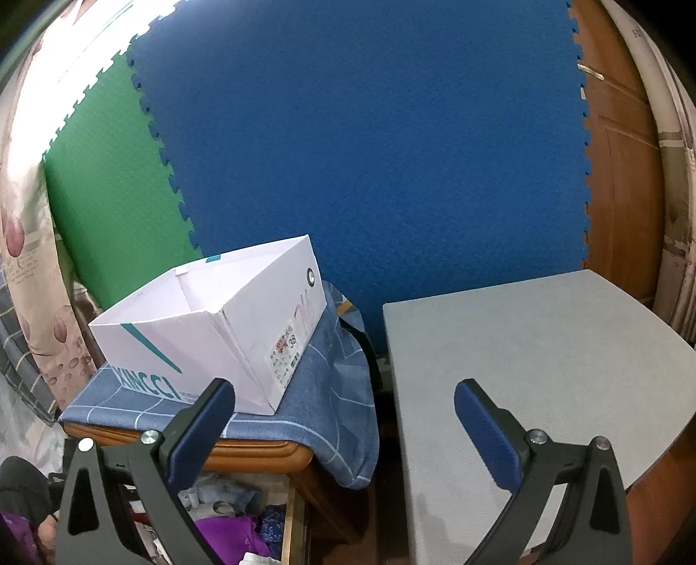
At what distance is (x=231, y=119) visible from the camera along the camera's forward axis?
0.419 m

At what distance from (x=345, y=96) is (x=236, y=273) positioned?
0.389m

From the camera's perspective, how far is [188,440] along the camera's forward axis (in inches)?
2.57

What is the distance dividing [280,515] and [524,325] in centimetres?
43.4

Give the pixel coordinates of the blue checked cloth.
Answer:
[339, 391]

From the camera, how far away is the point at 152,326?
20.8cm

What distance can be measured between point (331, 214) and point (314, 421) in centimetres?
40.5

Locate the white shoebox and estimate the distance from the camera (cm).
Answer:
(208,330), 20.0 cm

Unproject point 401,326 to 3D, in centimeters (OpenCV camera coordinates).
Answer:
(8.7, 3.8, 39.0)

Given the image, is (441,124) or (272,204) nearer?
(441,124)

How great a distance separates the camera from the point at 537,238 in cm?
49.7

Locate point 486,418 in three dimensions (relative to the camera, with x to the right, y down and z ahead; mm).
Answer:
(49, 40, 75)

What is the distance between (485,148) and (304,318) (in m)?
0.483

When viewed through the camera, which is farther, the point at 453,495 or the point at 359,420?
the point at 359,420

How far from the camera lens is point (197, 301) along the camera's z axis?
473mm

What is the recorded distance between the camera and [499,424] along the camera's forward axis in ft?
0.226

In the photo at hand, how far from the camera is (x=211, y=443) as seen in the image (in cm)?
7.9

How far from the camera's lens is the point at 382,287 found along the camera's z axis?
586mm

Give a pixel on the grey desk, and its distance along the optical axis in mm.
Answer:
(543, 347), 266 mm

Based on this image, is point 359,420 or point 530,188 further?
point 530,188
